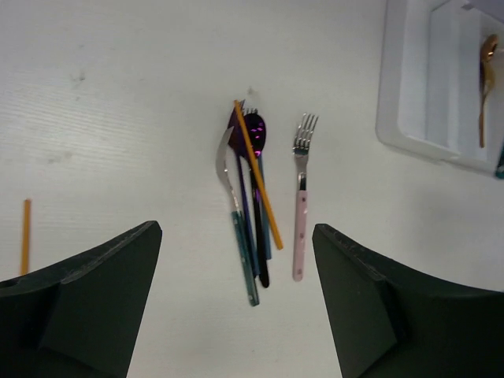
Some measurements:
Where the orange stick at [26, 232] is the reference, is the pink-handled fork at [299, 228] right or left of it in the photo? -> right
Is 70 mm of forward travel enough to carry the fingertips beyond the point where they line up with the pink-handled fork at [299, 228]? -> No
